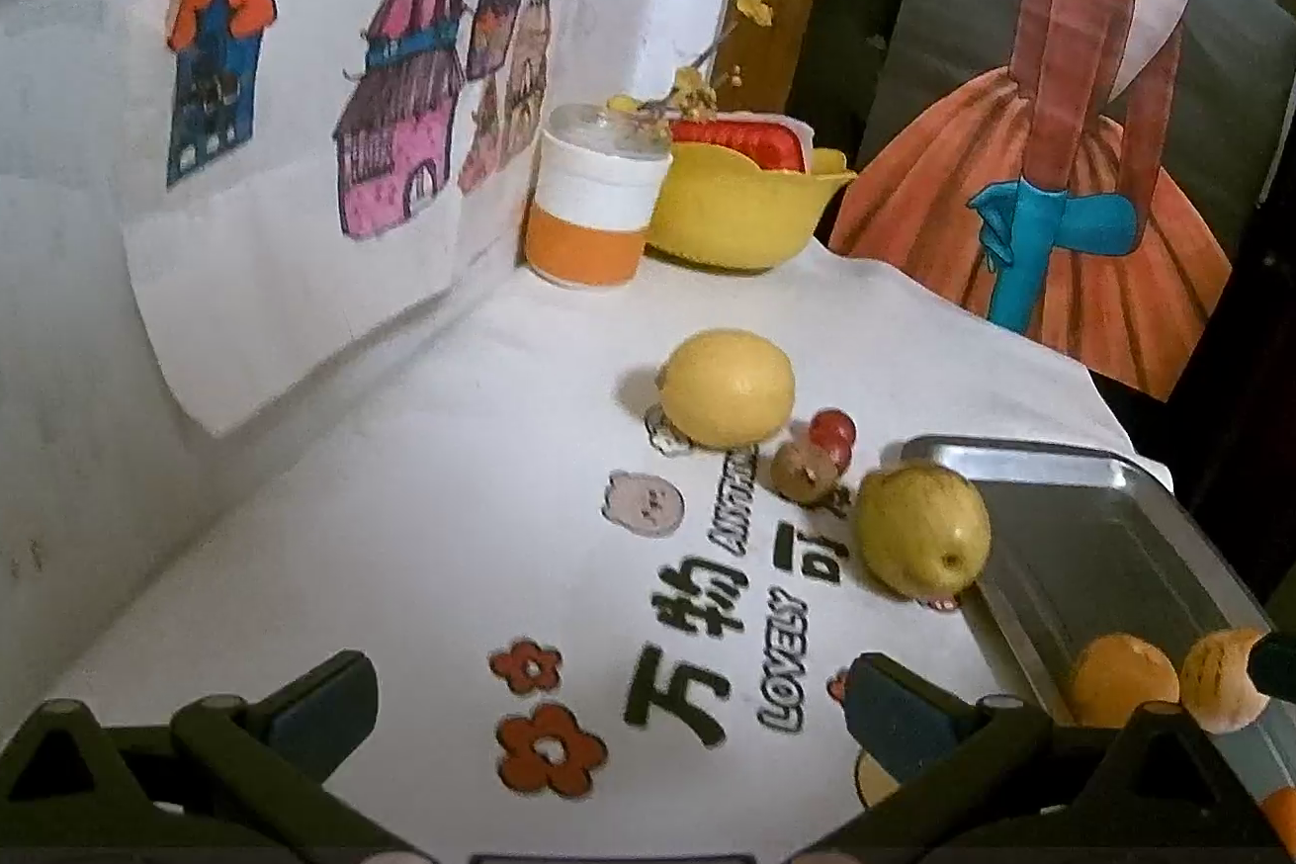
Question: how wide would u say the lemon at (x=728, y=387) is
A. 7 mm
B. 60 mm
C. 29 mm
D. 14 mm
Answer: B. 60 mm

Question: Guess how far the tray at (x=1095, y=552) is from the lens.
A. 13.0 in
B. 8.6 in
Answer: A. 13.0 in

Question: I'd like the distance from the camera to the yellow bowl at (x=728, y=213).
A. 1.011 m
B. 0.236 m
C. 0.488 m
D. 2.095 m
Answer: C. 0.488 m

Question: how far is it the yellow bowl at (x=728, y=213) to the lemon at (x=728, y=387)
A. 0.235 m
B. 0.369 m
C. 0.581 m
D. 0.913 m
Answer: A. 0.235 m

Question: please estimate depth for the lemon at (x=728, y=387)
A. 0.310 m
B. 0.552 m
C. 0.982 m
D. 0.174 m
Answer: A. 0.310 m

